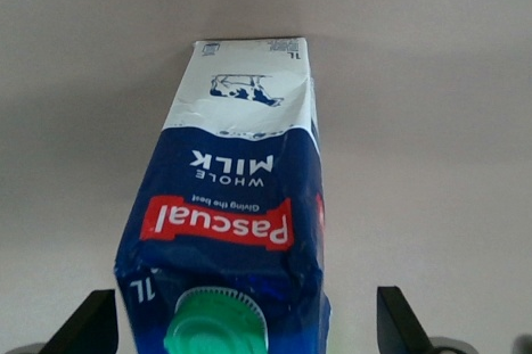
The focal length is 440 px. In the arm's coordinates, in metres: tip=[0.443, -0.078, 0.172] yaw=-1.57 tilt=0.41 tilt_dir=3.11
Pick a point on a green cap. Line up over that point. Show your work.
Green cap: at (217, 339)
Going straight down, the gripper lands at: (246, 294)
Error right in the picture ~ -0.007 m
Error up in the picture ~ 0.011 m, ignoring height (the point only appears below the landing spot because of the viewpoint)
Picture right, in the arm's axes = (cos(yaw), sin(yaw)) = (cos(-1.57), sin(-1.57)) = (0.001, -1.000)
Picture up, in the arm's axes = (-sin(yaw), cos(yaw)) = (1.000, 0.001)
Move = error right * picture right + error up * picture up = -0.007 * (0.001, -1.000) + 0.011 * (1.000, 0.001) = (0.011, 0.007) m
New position = tip + move = (0.443, -0.078) + (0.011, 0.007) = (0.454, -0.071) m
Distance to move = sqrt(0.011**2 + 0.007**2) = 0.013 m
Already lined up (within 0.02 m)? 0.013 < 0.02, so yes
